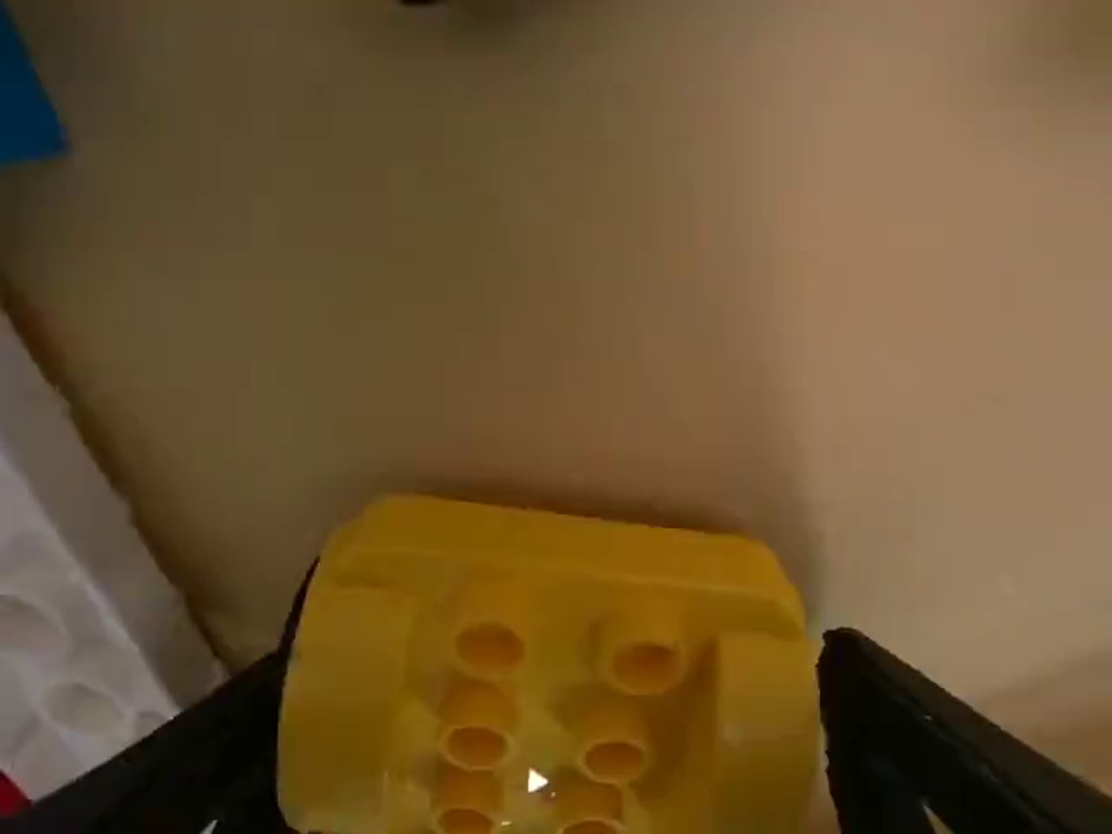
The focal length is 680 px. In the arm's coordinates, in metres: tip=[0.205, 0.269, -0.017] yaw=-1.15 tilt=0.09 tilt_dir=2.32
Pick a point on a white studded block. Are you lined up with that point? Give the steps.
White studded block: at (106, 655)
Where the gripper would land: (574, 669)
Gap right in the picture ≈ -0.062 m
Gap up in the picture ≈ 0.006 m
Picture right, in the arm's axes = (cos(yaw), sin(yaw)) = (cos(-1.15), sin(-1.15)) = (0.408, -0.913)
Picture up, in the arm's axes = (-sin(yaw), cos(yaw)) = (0.913, 0.408)
Move = gap right · picture right + gap up · picture up = -0.062 · (0.408, -0.913) + 0.006 · (0.913, 0.408) = (-0.020, 0.059) m
Goal = tip + move = (0.205, 0.269) + (-0.020, 0.059) = (0.185, 0.328) m
Length of the move = √((-0.020)² + 0.059²) = 0.062 m
Lined up (within 0.02 m)? 0.062 ≥ 0.02, so no
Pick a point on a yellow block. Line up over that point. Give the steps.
Yellow block: at (508, 669)
Where the gripper would land: (574, 669)
Gap right in the picture ≈ -0.005 m
Gap up in the picture ≈ 0.022 m
Picture right, in the arm's axes = (cos(yaw), sin(yaw)) = (cos(-1.15), sin(-1.15)) = (0.408, -0.913)
Picture up, in the arm's axes = (-sin(yaw), cos(yaw)) = (0.913, 0.408)
Move = gap right · picture right + gap up · picture up = -0.005 · (0.408, -0.913) + 0.022 · (0.913, 0.408) = (0.018, 0.014) m
Goal = tip + move = (0.205, 0.269) + (0.018, 0.014) = (0.223, 0.283) m
Length of the move = √(0.018² + 0.014²) = 0.023 m
Lined up before the move (within 0.02 m)? 0.023 ≥ 0.02, so no
